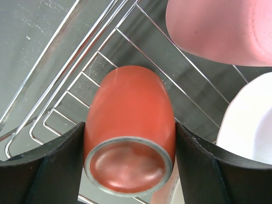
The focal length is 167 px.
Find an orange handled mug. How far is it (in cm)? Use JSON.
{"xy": [129, 127], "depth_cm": 9.8}
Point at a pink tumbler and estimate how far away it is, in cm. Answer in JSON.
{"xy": [221, 29], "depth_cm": 8.4}
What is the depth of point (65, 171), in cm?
9.2
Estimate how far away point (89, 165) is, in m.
0.104
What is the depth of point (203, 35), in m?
0.100
